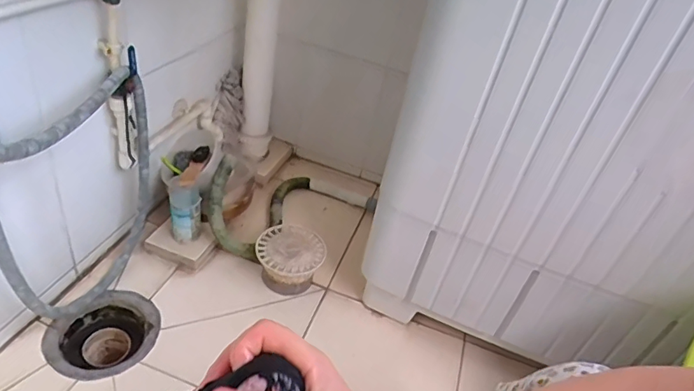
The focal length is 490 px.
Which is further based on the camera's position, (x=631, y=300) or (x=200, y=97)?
(x=200, y=97)

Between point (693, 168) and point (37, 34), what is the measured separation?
90.8cm

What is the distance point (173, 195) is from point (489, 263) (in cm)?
61.9

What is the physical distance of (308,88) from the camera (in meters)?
1.320

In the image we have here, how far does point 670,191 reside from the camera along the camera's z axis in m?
0.657

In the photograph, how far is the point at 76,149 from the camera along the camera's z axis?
2.736ft

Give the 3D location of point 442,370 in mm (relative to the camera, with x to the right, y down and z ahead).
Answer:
(184, 339, 937)

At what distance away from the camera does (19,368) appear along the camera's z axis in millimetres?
791

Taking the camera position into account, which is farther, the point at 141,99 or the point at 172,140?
the point at 172,140

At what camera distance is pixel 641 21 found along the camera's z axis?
0.613 m

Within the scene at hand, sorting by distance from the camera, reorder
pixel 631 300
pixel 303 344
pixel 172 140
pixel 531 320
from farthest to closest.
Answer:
pixel 172 140, pixel 531 320, pixel 631 300, pixel 303 344

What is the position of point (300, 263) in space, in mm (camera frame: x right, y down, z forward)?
(-93, 136, 973)

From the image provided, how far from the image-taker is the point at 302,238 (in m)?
1.036

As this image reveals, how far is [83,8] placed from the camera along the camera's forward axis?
2.408ft

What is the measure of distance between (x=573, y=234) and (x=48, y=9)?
0.840 metres

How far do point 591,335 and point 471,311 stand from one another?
20.2cm

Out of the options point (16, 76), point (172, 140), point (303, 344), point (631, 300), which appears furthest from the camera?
point (172, 140)

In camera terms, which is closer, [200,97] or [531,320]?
[531,320]

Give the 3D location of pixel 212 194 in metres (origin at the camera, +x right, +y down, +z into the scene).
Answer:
(-0.287, -0.002, 1.038)

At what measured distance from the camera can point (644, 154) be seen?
63.0cm

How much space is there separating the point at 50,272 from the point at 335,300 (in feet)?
1.774

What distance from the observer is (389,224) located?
87.4 cm

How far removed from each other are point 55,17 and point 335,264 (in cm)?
69.8
